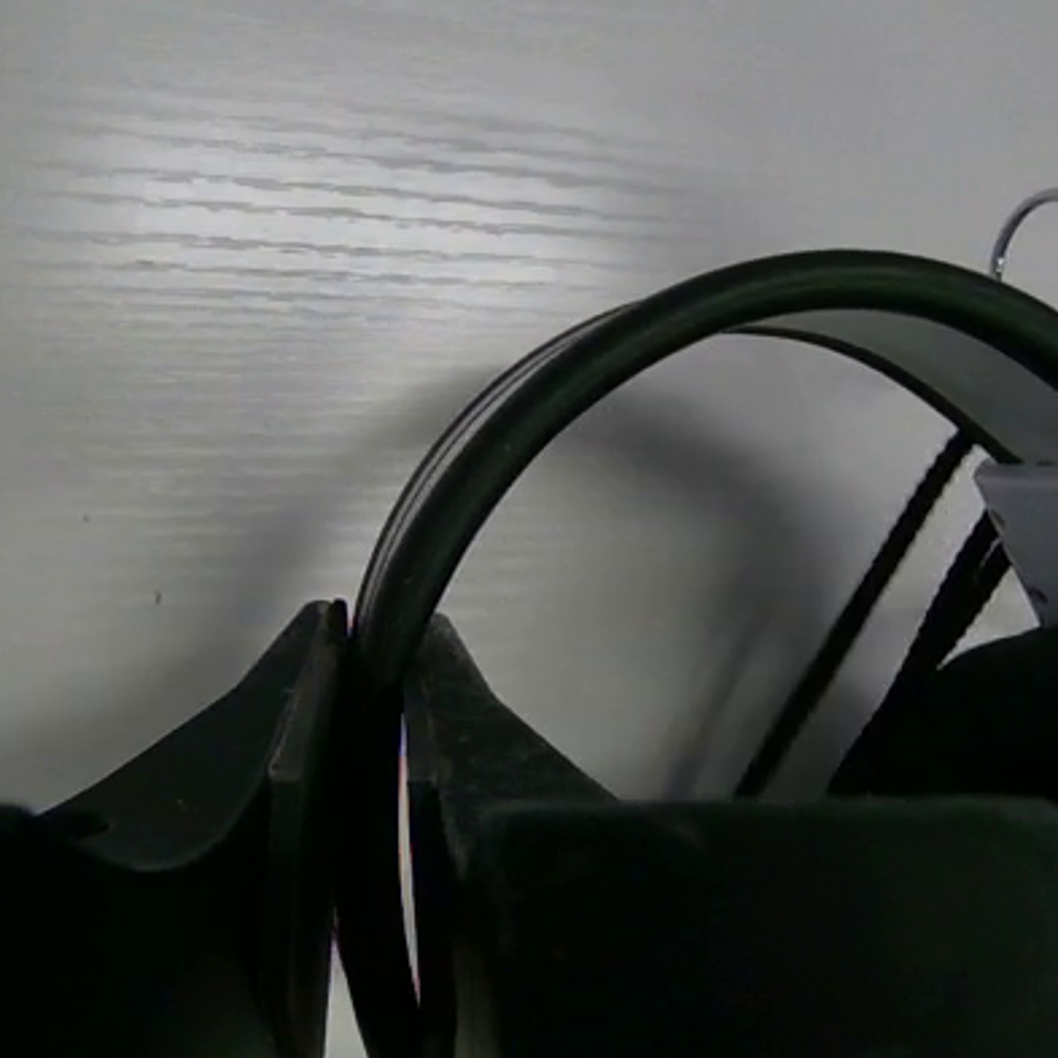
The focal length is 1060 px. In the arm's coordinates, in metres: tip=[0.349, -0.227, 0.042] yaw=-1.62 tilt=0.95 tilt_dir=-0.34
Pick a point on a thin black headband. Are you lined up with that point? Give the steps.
Thin black headband: pixel (679, 324)
Going straight down, the gripper lands at: (319, 612)
Gap right in the picture ≈ 0.024 m
Gap up in the picture ≈ 0.037 m
Picture right, in the arm's axes = (cos(yaw), sin(yaw)) = (cos(-1.62), sin(-1.62)) = (-0.049, -0.999)
Picture up, in the arm's axes = (-sin(yaw), cos(yaw)) = (0.999, -0.049)
Move = gap right * picture right + gap up * picture up = 0.024 * (-0.049, -0.999) + 0.037 * (0.999, -0.049) = (0.036, -0.026) m
New position = tip + move = (0.349, -0.227) + (0.036, -0.026) = (0.385, -0.253) m
Distance to move = sqrt(0.036^2 + (-0.026)^2) = 0.044 m
Lined up (within 0.02 m)? 0.044 >= 0.02, so no
